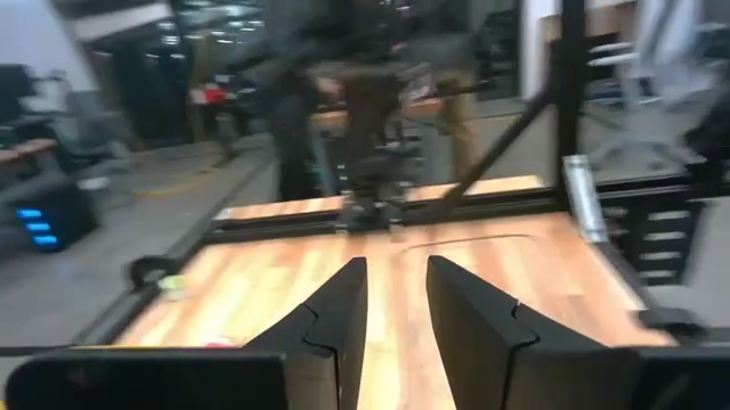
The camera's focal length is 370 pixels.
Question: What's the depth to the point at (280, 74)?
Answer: about 0.28m

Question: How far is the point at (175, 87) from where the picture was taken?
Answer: about 4.36m

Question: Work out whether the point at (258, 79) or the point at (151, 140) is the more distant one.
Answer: the point at (151, 140)

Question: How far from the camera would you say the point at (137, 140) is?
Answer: about 4.67m

